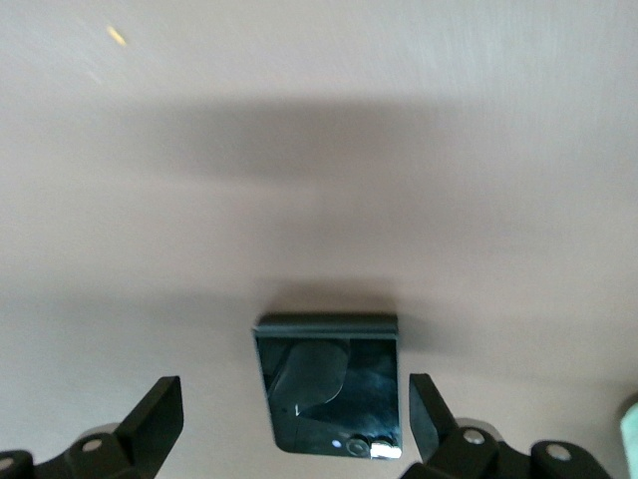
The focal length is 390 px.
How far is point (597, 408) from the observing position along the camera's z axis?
0.616ft

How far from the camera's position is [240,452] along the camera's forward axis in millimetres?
239

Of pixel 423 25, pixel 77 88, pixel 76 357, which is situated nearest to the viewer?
pixel 423 25

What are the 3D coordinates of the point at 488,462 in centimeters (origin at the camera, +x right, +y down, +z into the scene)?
(4.1, 5.4, 9.4)

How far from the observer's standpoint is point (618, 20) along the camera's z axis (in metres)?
0.134

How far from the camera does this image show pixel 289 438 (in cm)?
21.3

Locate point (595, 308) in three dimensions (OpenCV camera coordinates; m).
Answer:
(0.123, 0.030, 0.171)

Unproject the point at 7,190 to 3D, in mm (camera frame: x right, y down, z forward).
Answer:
(-164, -27, 199)

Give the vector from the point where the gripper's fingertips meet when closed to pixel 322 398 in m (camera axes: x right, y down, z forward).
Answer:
(0.011, 0.022, 0.035)

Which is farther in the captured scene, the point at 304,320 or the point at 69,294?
the point at 69,294

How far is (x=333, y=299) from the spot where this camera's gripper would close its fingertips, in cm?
4.4

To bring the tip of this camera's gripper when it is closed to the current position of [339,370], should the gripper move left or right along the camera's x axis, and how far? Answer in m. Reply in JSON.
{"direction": "right", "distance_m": 0.020}

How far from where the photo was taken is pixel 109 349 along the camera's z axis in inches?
8.93

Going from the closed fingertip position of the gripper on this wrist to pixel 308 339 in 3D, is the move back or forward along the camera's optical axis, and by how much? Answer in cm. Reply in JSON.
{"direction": "forward", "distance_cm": 2.5}

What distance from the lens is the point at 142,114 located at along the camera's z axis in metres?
0.173

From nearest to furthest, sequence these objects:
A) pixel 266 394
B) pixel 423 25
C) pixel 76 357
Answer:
pixel 423 25
pixel 266 394
pixel 76 357

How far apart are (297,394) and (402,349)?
59mm

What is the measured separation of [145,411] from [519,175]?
0.163 m

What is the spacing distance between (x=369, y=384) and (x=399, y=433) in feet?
0.111

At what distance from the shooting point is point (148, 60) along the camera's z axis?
165 mm

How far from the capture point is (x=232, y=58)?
0.521 ft

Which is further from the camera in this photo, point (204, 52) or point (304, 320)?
point (304, 320)

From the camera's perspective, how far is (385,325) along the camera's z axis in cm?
18.4

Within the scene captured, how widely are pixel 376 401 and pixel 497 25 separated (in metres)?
0.173

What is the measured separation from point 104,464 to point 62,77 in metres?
0.165

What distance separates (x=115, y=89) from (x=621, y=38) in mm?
202
